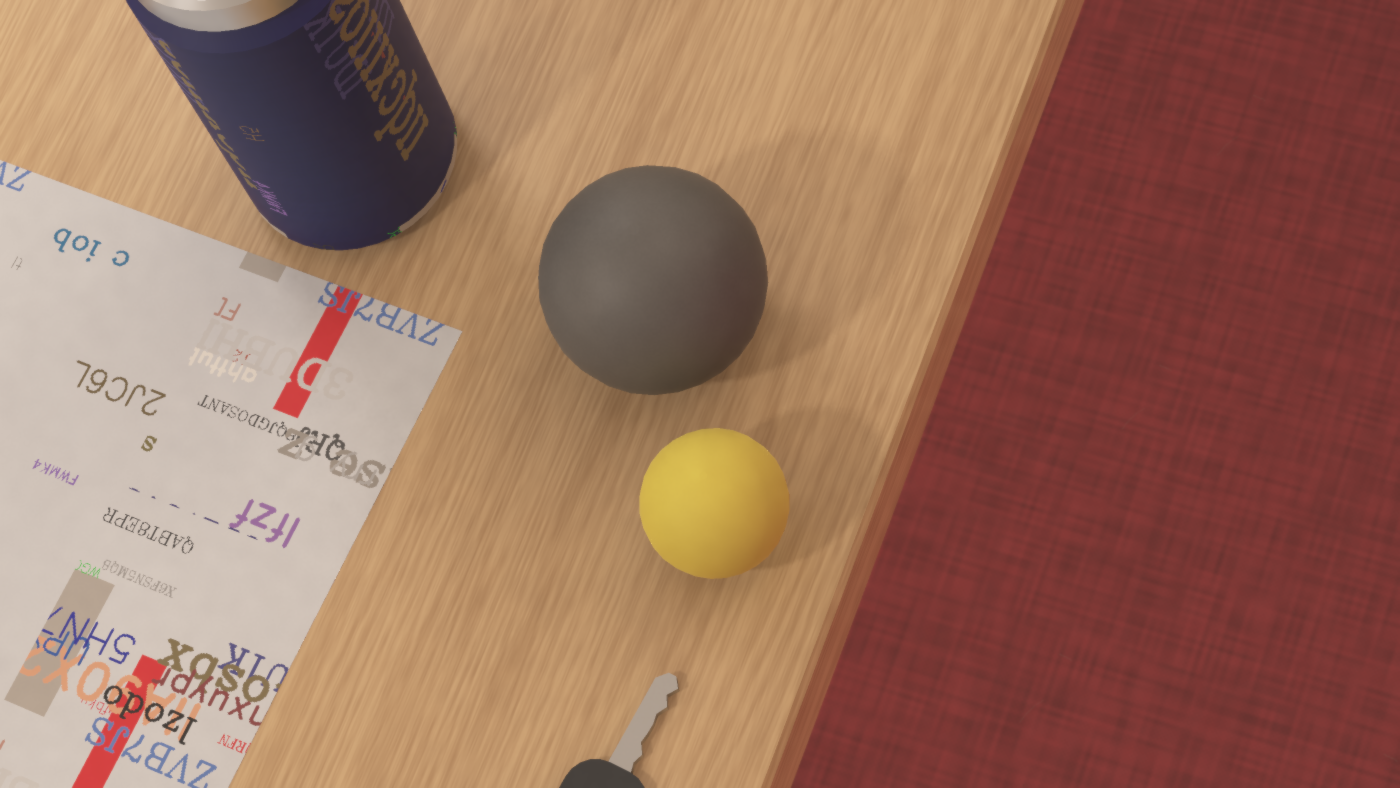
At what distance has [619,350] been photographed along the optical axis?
853 mm

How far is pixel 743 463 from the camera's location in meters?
0.844

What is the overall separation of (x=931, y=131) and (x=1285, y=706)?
937mm

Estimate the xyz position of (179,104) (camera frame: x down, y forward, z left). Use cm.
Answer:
(-9.2, 96.5, 16.6)

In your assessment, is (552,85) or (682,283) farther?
(552,85)

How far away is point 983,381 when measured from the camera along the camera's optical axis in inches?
74.30

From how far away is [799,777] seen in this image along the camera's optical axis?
1804 millimetres

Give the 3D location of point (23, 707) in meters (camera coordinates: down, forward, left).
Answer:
(0.092, 0.890, 0.199)

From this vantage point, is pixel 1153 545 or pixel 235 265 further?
pixel 1153 545

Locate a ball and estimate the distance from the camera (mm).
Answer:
(652, 280), 844 mm

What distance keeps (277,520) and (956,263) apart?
0.217 meters

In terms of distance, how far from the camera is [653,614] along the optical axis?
2.862 feet

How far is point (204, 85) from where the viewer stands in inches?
33.03

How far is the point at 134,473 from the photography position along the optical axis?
0.915 meters

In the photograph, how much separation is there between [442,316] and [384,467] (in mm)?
51

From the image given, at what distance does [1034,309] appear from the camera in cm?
190.1

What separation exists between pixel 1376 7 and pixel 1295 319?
227mm

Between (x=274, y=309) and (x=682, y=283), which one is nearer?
(x=682, y=283)
